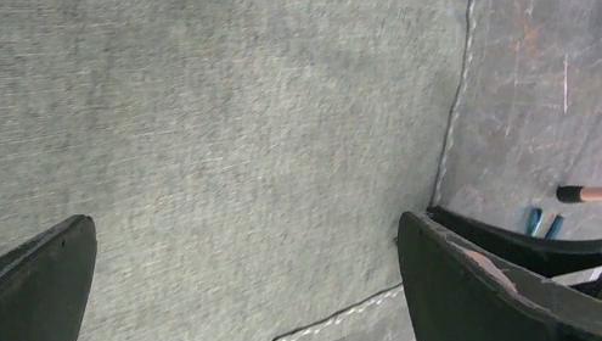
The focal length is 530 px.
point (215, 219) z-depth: 0.284 metres
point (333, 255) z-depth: 0.369 metres
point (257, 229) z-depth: 0.308 metres
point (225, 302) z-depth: 0.315 metres
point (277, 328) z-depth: 0.359 metres
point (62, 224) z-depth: 0.124 metres
